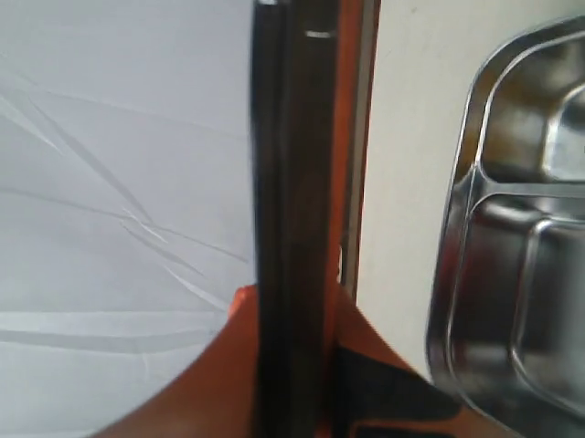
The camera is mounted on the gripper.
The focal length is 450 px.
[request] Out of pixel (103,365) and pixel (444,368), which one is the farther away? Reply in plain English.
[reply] Comparing how far pixel (103,365) and pixel (444,368) are from the camera, the farther is pixel (103,365).
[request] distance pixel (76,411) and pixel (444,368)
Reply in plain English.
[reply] Measured point to point, pixel (76,411) and pixel (444,368) are 47.8 centimeters apart.
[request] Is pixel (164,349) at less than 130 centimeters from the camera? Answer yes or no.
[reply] Yes
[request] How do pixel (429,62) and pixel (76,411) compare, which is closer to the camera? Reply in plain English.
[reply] When pixel (429,62) and pixel (76,411) are compared by distance to the camera, the closer is pixel (429,62).
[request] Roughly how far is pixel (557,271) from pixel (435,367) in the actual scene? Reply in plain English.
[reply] A string stretched from pixel (557,271) to pixel (435,367) would measure 9.2 centimeters.
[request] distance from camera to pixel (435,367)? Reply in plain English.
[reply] The camera depth at pixel (435,367) is 25.9 centimeters.
